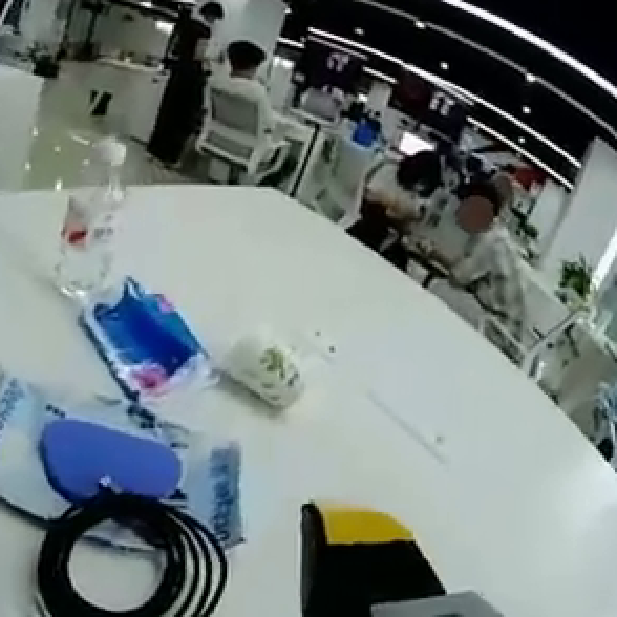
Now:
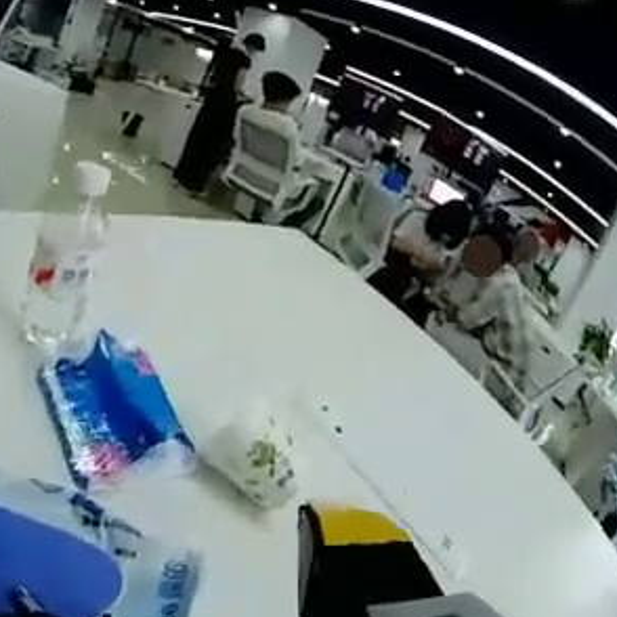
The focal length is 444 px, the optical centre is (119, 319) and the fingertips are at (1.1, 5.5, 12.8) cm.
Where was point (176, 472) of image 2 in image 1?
[206, 384]
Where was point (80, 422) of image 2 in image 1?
[122, 353]
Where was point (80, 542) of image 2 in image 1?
[143, 440]
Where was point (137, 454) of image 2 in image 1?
[172, 371]
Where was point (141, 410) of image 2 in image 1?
[170, 338]
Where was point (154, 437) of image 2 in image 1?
[184, 357]
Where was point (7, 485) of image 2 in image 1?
[76, 403]
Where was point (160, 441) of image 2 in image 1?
[193, 356]
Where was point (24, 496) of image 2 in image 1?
[91, 409]
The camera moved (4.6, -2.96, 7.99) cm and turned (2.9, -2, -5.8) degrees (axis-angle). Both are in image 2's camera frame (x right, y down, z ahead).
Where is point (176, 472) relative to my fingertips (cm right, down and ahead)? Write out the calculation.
Match in image 1: (206, 384)
Lens distortion: too large to triangulate
Depth by eye ≈ 35.2 cm
Right of the camera ≈ 4.8 cm
Down from the camera ≈ 12.8 cm
Offset = (right, down, depth) - fingertips = (4.8, 12.8, 35.2) - (1.1, 5.5, 12.8) = (3.7, 7.3, 22.4) cm
Would closing now pinch that exact spot? no
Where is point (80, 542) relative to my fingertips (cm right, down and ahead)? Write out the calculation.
Match in image 1: (143, 440)
Lens distortion: too large to triangulate
Depth by eye ≈ 26.4 cm
Right of the camera ≈ -2.5 cm
Down from the camera ≈ 14.7 cm
Offset = (right, down, depth) - fingertips = (-2.5, 14.7, 26.4) - (1.1, 5.5, 12.8) = (-3.6, 9.2, 13.6) cm
Would closing now pinch that exact spot? no
